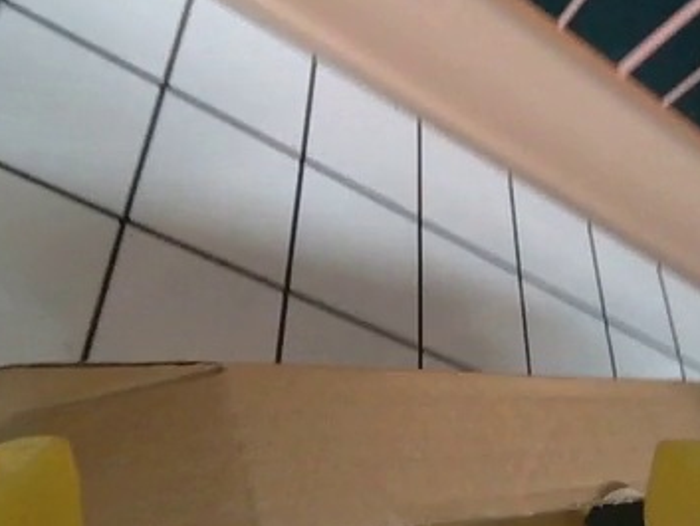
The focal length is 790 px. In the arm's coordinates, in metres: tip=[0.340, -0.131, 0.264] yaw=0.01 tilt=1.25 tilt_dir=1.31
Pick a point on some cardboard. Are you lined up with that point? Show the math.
Cardboard: at (286, 513)
Spot straight below the gripper: below the image
Error right in the image ~ 0.048 m
Error up in the image ~ 0.027 m
Image right, in the arm's axes = (cos(yaw), sin(yaw)) = (cos(0.01), sin(0.01)) = (1.000, 0.010)
Image up, in the arm's axes = (-sin(yaw), cos(yaw)) = (-0.010, 1.000)
Move = error right * image right + error up * image up = 0.048 * (1.000, 0.010) + 0.027 * (-0.010, 1.000) = (0.048, 0.027) m
Target = tip + move = (0.340, -0.131) + (0.048, 0.027) = (0.388, -0.104) m
Length of the move = sqrt(0.048**2 + 0.027**2) = 0.055 m
Lined up (within 0.02 m)? 0.055 >= 0.02, so no
